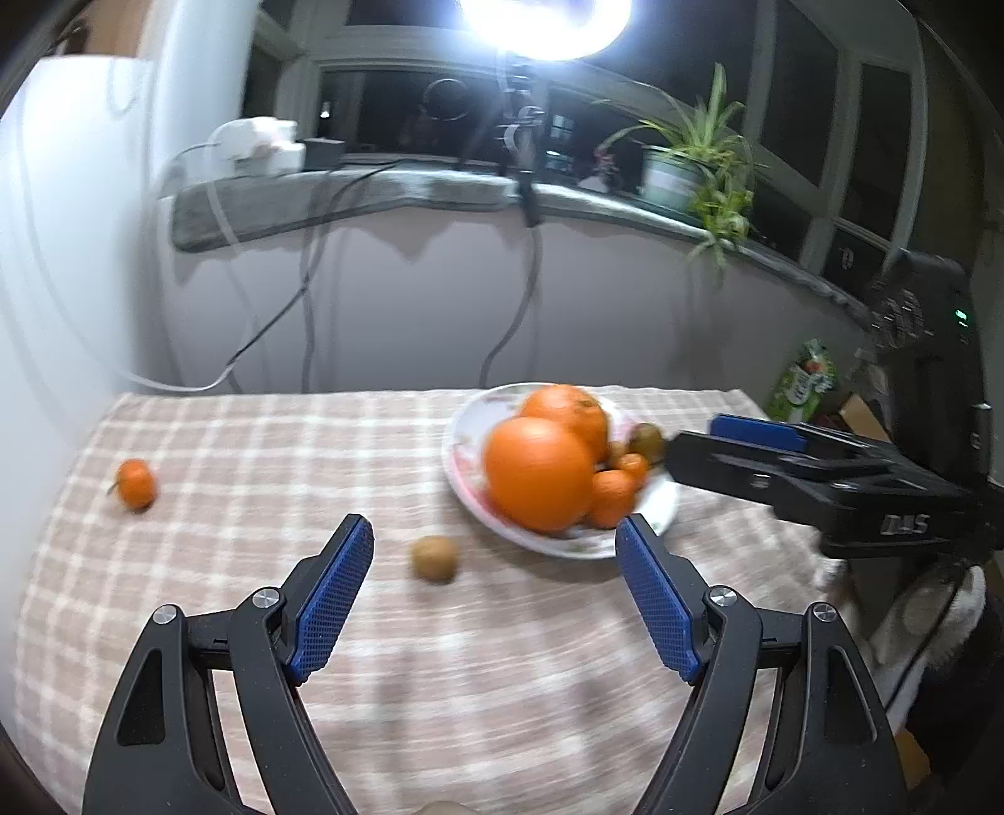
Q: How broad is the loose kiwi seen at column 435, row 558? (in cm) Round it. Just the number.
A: 3
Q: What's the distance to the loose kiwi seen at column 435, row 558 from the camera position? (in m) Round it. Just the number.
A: 0.21
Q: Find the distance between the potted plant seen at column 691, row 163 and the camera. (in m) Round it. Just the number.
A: 0.45
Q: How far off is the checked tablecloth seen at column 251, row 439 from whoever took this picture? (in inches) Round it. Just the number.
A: 11
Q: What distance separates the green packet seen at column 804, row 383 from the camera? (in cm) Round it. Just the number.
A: 67
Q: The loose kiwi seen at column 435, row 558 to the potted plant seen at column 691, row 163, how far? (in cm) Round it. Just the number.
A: 63
